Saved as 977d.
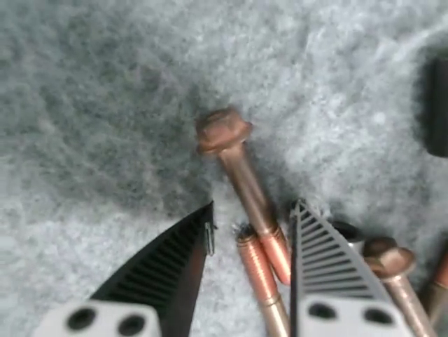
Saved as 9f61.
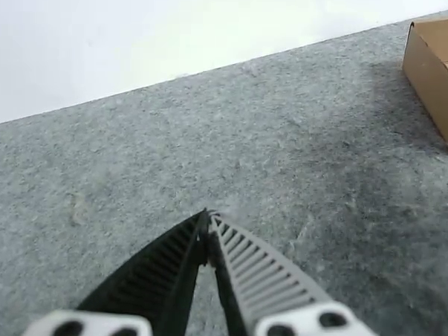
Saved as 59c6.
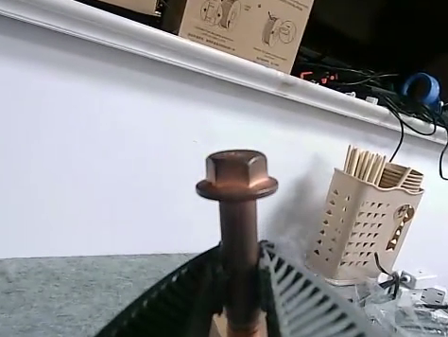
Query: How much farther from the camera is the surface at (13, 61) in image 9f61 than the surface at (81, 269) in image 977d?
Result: 268mm.
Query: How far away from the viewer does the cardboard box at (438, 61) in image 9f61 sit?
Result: 279mm.
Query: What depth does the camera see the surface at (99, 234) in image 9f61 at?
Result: 264mm.
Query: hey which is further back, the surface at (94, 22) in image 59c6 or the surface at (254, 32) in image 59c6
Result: The surface at (254, 32) in image 59c6.
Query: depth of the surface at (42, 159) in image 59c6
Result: 454mm.
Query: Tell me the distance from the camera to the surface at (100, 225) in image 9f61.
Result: 271mm.
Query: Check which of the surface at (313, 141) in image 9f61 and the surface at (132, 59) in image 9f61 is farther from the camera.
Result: The surface at (132, 59) in image 9f61.
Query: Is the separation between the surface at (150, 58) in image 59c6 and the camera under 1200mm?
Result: Yes.
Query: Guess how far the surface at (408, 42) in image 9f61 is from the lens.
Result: 337mm.
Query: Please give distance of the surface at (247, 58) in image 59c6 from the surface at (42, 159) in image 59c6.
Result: 321mm.
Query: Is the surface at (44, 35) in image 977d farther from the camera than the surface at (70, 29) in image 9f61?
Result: No.
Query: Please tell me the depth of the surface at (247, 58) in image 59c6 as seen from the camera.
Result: 631mm.
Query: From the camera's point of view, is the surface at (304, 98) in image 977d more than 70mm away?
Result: Yes.
